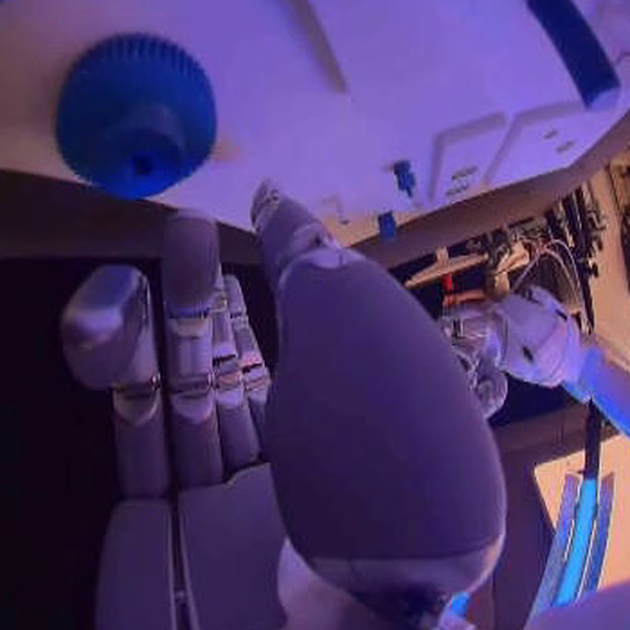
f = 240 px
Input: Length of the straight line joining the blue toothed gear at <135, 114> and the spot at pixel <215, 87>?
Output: About 34 mm.
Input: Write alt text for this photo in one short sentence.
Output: A robot hand with jointed fingers reaches toward a pale surface with a blue toothed part on it.
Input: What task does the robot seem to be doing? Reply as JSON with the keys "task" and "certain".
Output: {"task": "reaching toward a blue toothed part on a pale surface", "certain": false}
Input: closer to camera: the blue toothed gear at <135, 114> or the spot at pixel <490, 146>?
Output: The blue toothed gear at <135, 114>.
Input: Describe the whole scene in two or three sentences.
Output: A grey robot hand with jointed fingers fills much of the view, close to a pale surface that holds a blue toothed part and some smaller blue pieces. Another robot hand is visible on the right, with cables and equipment behind it. Purple and blue light tints the picture.
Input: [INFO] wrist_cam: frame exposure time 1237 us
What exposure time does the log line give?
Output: 1237 us
